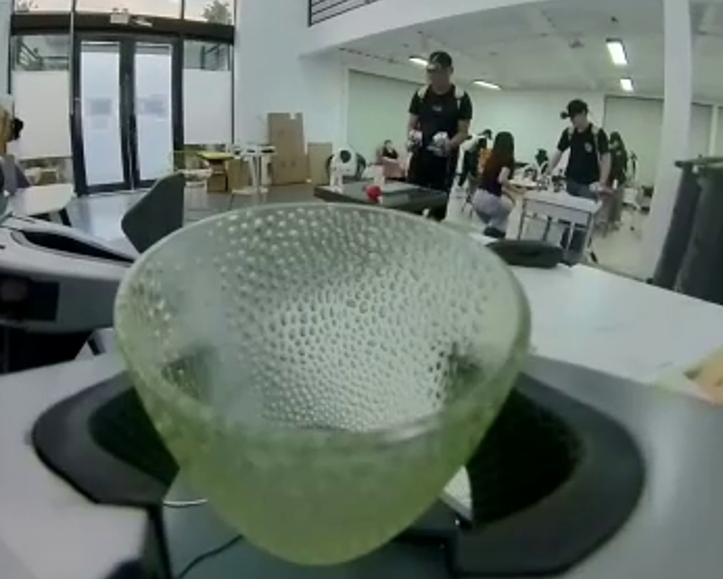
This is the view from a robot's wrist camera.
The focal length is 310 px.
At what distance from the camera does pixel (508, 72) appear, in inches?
Roughly 191.3 inches from the viewpoint.

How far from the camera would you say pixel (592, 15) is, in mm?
The depth is 2153 millimeters.

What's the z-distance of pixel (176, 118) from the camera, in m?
About 4.054 meters from the camera.

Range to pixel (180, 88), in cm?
386.2 centimeters or so.

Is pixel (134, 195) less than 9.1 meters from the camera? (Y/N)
Y

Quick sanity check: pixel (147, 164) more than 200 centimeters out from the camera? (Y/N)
Y

